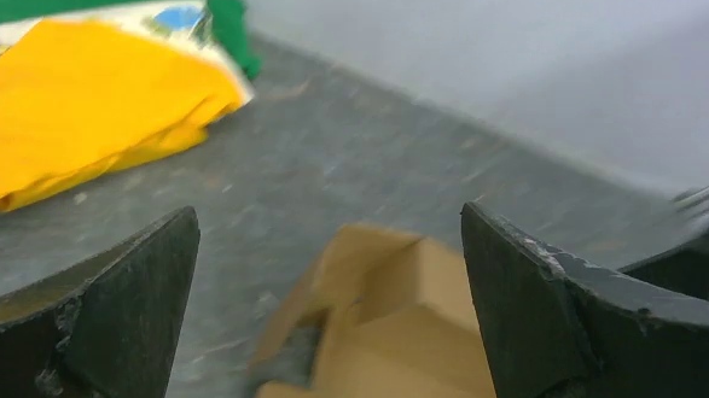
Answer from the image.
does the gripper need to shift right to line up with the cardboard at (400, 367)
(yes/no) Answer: Yes
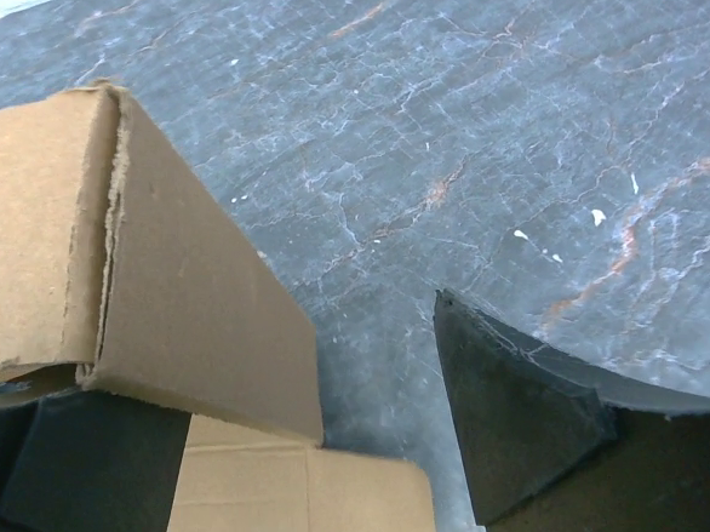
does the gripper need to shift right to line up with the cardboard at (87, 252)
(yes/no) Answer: No
